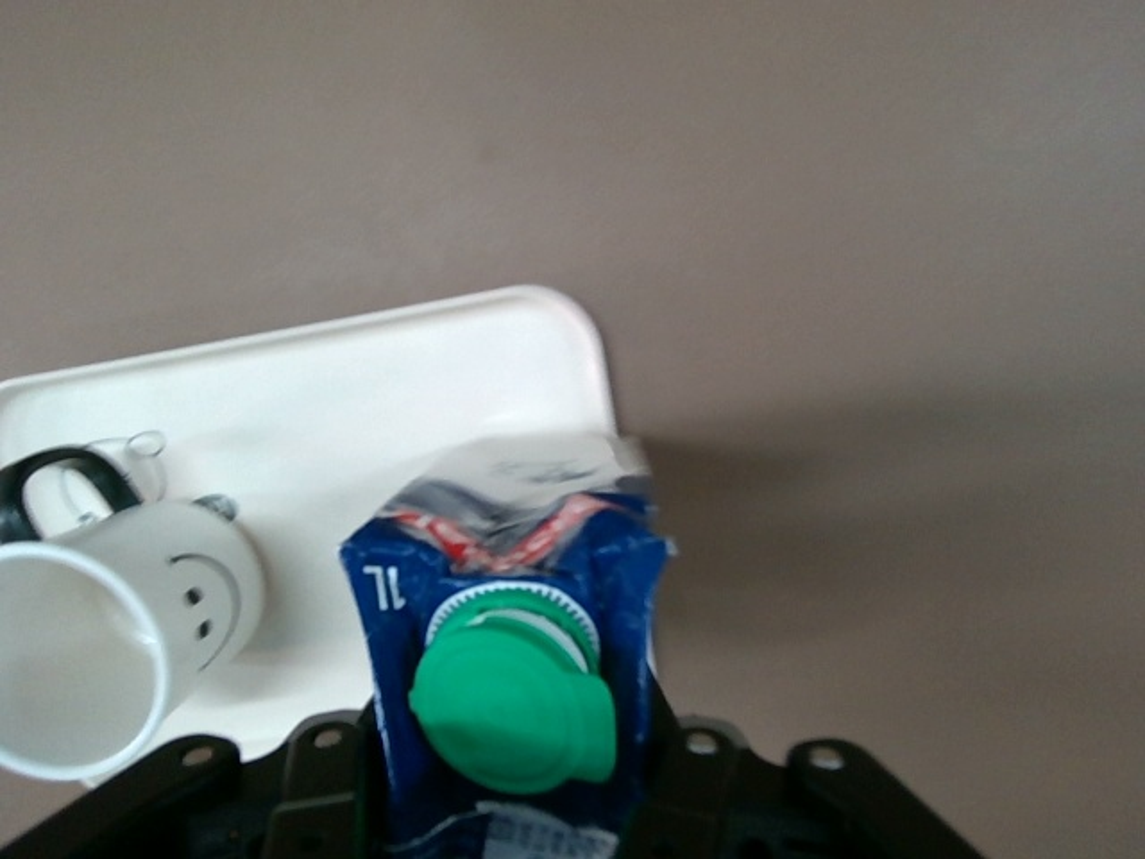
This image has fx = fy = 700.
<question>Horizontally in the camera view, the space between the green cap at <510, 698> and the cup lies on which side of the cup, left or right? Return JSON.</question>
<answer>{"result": "right"}</answer>
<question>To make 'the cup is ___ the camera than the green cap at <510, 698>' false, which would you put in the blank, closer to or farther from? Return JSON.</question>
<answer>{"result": "closer to"}</answer>
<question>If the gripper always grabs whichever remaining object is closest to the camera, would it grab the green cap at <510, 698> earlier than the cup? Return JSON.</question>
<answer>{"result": "yes"}</answer>
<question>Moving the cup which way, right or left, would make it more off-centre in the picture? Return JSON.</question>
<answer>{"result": "left"}</answer>
